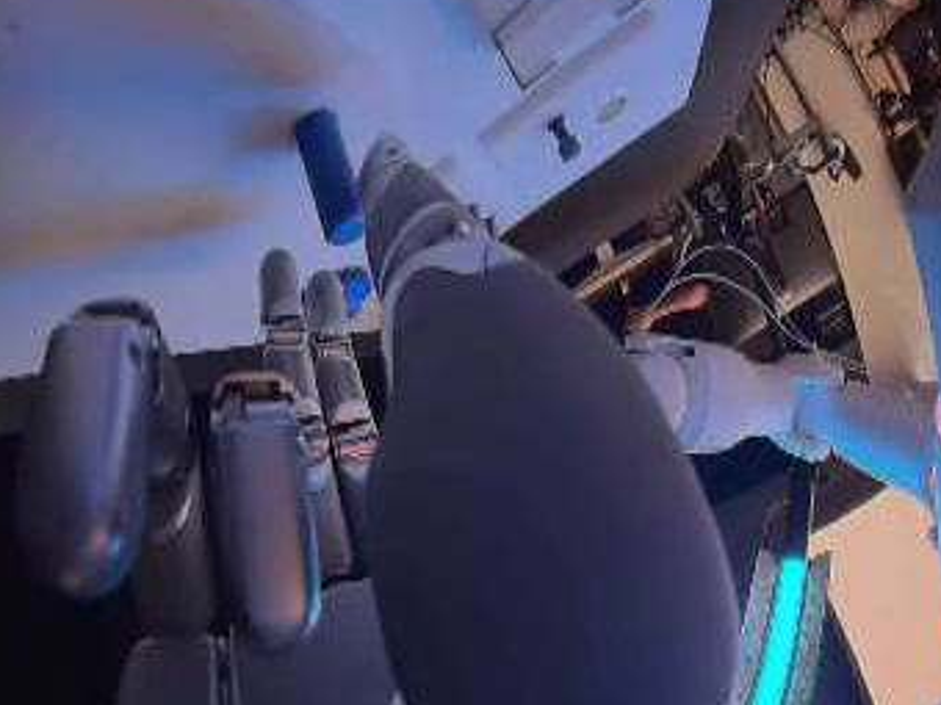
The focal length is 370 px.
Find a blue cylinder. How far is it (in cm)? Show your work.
Position in the image: (319, 142)
Edges: (311, 111), (349, 241)
Size in pixels = sqrt((349 - 311)^2 + (241 - 111)^2) = 135 px
Physical size ≈ 4.3 cm
Depth = focal length * physical size / size in pixels = 370 * 4.3 / 135 = 11.8 cm
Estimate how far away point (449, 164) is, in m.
0.201
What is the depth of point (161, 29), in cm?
7.2
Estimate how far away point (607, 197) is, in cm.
40.4
